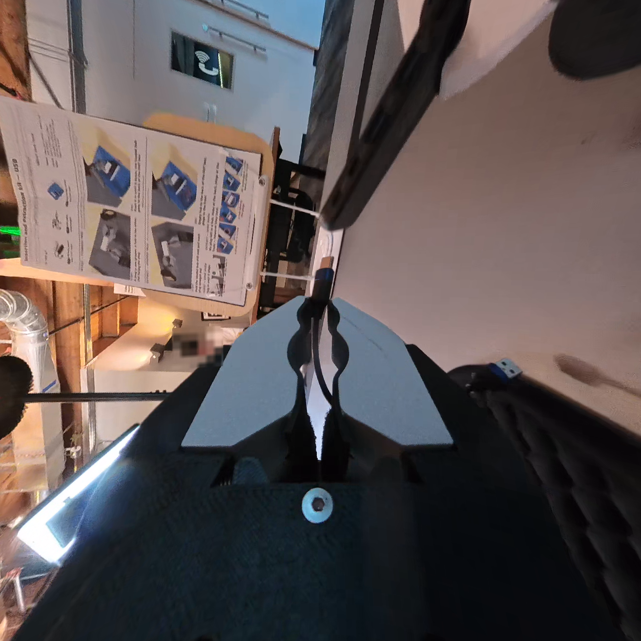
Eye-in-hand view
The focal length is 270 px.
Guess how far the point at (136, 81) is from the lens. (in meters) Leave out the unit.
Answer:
3.582
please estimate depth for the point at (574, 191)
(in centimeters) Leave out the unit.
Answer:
16.3
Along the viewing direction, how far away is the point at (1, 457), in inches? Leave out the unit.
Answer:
114.9
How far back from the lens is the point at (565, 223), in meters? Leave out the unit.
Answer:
0.166
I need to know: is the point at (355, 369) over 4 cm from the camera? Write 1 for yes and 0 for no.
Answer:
1
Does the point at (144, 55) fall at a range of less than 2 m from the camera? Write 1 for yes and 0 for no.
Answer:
0
